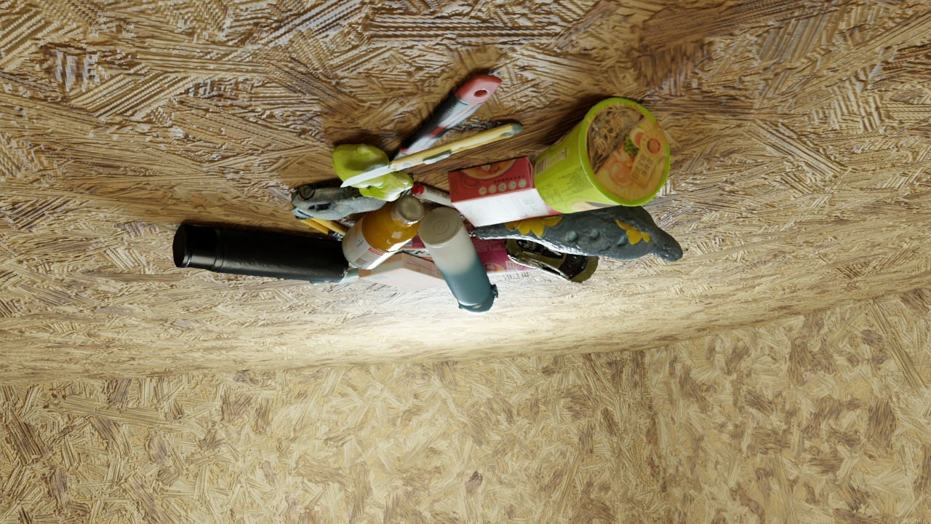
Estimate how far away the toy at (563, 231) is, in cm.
97.0
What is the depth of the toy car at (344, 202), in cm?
82.4
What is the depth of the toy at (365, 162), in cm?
73.7
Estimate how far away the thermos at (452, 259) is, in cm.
99.5
